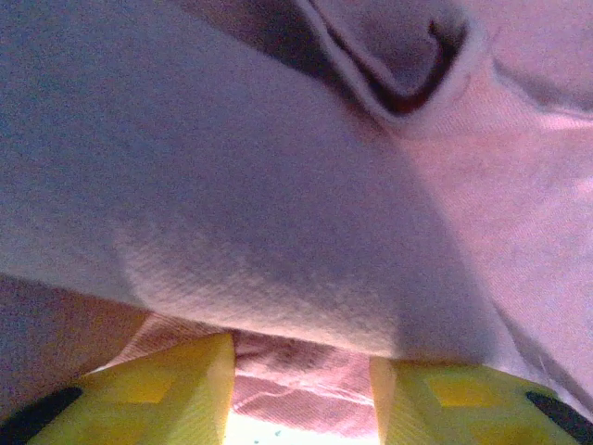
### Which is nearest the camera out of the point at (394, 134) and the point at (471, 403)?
point at (471, 403)

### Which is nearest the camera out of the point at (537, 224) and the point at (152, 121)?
point at (152, 121)

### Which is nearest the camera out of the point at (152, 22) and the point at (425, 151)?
point at (152, 22)

